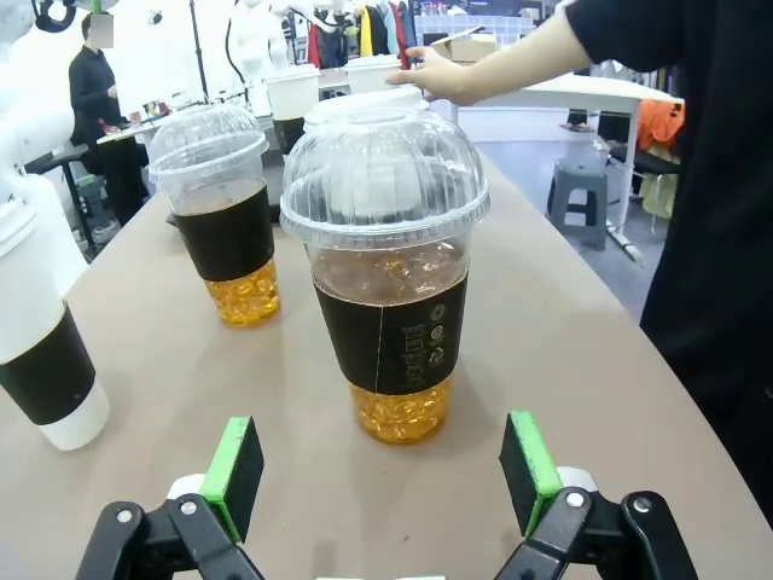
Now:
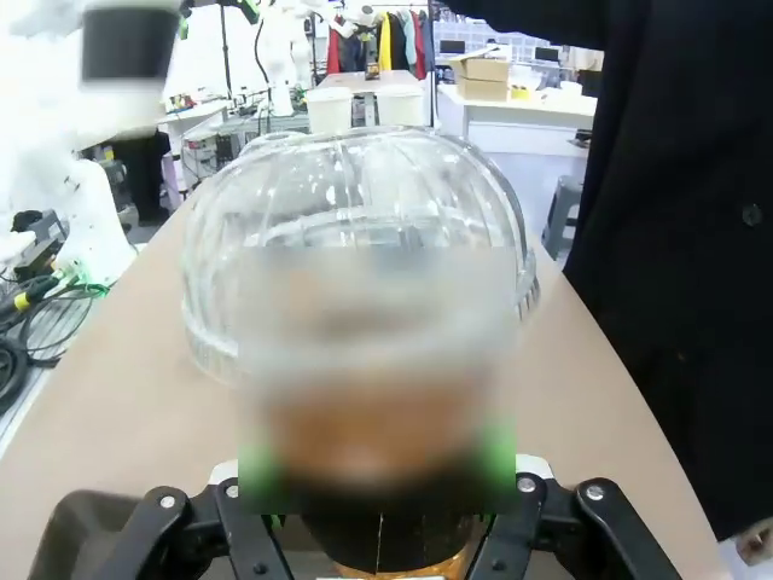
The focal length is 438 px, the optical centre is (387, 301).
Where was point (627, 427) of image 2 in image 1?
[702, 477]
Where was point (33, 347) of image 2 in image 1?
out of view
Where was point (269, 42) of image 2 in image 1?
[243, 42]
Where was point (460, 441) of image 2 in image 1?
moved
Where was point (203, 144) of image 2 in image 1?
hidden
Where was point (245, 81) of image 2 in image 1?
[223, 84]
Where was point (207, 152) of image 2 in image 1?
hidden
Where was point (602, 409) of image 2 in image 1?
[667, 454]
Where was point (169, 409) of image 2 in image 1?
[83, 480]
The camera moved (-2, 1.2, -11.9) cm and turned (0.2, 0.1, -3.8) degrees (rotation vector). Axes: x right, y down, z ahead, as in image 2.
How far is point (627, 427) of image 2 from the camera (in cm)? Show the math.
Same point in image 1: (702, 477)
Lens distortion: too large to triangulate
Depth ~ 31.4 cm
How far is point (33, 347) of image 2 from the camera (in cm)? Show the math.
Same point in image 1: out of view, so can't triangulate
Depth ~ 62.8 cm
